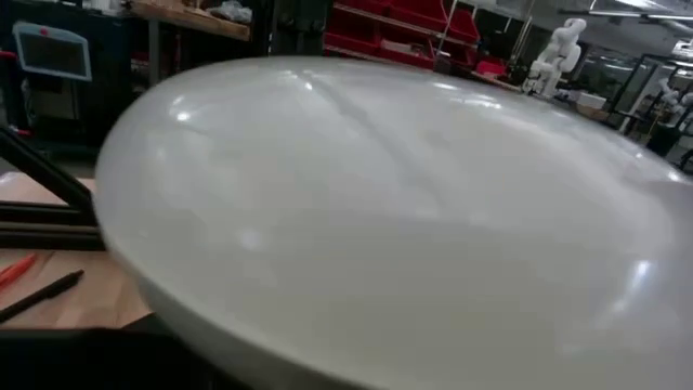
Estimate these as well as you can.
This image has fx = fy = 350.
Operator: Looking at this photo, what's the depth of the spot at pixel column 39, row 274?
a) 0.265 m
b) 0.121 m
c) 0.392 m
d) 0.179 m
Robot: c)
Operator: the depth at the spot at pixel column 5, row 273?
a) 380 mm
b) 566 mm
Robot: a)
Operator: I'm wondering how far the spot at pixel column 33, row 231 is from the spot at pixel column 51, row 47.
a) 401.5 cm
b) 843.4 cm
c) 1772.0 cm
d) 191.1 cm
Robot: d)
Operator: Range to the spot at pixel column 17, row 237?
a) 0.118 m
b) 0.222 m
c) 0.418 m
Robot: c)
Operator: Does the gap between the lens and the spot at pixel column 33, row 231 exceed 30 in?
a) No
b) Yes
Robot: a)
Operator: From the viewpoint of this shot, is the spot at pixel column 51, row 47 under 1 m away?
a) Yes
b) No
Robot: b)
